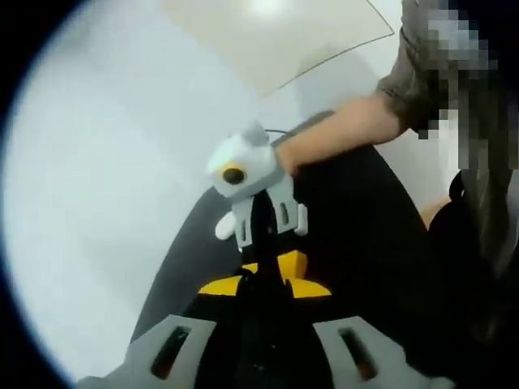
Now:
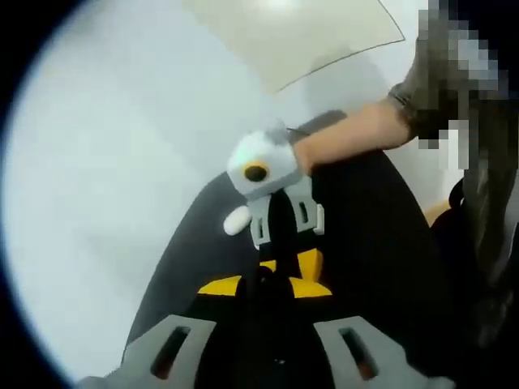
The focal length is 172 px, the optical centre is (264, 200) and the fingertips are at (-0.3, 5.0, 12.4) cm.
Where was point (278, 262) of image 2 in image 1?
[259, 264]
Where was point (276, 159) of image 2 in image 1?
[254, 160]
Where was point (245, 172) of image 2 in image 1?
[223, 175]
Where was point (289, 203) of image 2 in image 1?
[271, 204]
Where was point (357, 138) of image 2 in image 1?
[344, 135]
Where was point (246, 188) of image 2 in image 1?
[227, 191]
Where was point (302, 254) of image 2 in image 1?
[282, 256]
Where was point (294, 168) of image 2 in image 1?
[273, 168]
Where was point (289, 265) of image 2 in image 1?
[269, 267]
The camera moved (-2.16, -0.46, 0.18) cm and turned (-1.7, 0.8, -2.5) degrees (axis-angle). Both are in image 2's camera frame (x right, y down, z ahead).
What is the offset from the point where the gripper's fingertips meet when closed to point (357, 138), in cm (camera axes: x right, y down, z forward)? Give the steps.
In image 1: (344, 135)
Lens distortion: too large to triangulate
Depth by eye ≈ 22.6 cm
Right of the camera ≈ 14.4 cm
Down from the camera ≈ -9.5 cm
From the fingertips = (right, down, depth) − fingertips = (14.4, -9.5, 22.6) − (-0.3, 5.0, 12.4) = (14.7, -14.5, 10.2) cm
Between the fingers? no
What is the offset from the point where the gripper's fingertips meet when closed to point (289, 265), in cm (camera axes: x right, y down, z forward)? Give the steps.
In image 1: (269, 267)
Lens distortion: too large to triangulate
Depth by eye ≈ 16.2 cm
Right of the camera ≈ 2.5 cm
Down from the camera ≈ 6.5 cm
From the fingertips = (right, down, depth) − fingertips = (2.5, 6.5, 16.2) − (-0.3, 5.0, 12.4) = (2.8, 1.5, 3.8) cm
Between the fingers? no
